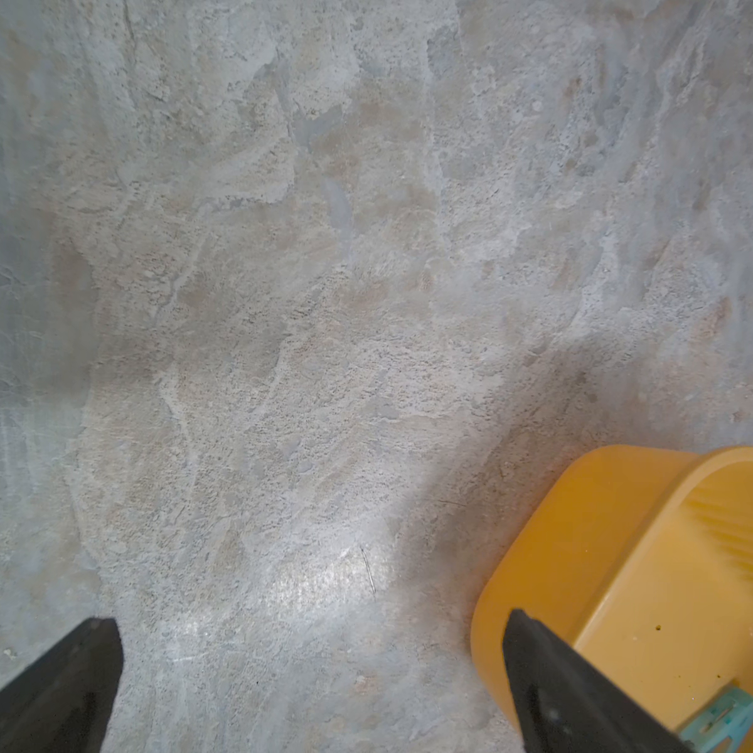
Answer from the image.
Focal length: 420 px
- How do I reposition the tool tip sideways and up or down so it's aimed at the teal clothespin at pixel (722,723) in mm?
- right: 243 millimetres, then down: 188 millimetres
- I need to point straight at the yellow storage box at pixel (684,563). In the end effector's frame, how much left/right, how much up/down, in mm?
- right: 216 millimetres, then down: 105 millimetres
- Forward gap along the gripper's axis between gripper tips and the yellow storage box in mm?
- approximately 115 millimetres
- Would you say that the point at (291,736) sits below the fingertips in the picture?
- yes
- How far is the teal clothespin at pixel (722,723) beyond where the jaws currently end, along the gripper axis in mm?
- approximately 78 millimetres
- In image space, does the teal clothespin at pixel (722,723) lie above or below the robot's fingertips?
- below
